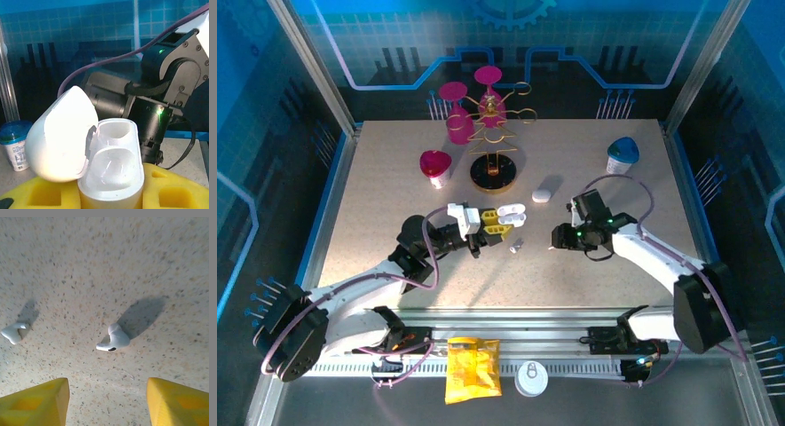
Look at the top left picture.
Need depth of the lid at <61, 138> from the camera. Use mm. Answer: It's roughly 67mm from the lens.
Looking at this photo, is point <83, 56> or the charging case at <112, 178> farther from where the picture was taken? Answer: Point <83, 56> is further.
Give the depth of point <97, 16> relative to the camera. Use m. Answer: Depth: 0.67m.
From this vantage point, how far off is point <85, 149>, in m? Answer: Estimated at 0.07m.
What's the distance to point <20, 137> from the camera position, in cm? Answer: 55cm or so.
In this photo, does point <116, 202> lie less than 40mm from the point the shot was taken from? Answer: no
